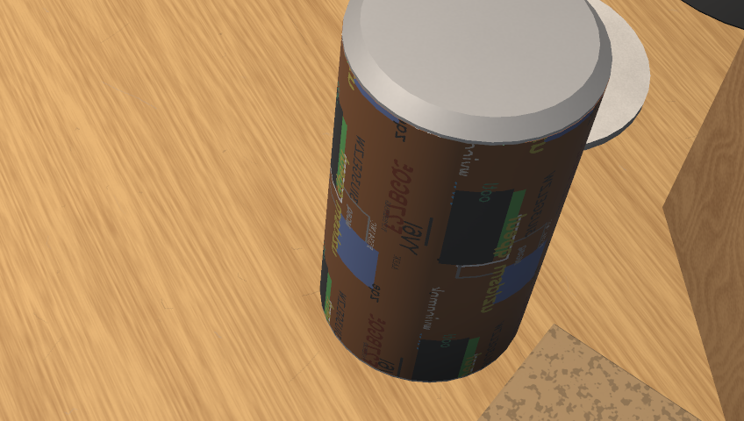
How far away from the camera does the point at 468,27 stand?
0.271 meters

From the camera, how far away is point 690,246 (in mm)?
376

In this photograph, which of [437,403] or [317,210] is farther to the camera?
[317,210]

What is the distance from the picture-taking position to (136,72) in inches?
16.46

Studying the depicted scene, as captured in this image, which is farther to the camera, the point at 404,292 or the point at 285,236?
the point at 285,236

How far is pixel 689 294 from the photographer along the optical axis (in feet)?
1.241

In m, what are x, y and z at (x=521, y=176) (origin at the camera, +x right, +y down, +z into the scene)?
(0.035, -0.008, 0.268)

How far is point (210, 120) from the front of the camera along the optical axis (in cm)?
40.7

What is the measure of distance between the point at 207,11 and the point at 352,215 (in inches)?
6.70

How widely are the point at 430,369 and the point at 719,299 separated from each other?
0.310ft

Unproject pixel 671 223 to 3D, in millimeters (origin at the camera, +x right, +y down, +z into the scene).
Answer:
(104, 4, 392)

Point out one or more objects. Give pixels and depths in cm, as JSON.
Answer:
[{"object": "can", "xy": [452, 172], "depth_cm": 26.5}]

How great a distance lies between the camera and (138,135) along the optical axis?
1.313ft

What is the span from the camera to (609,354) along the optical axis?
36.2 cm

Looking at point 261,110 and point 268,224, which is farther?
point 261,110

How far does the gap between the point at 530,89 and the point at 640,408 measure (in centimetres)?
11.5

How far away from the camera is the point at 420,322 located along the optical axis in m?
0.319

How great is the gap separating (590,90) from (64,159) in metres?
0.202
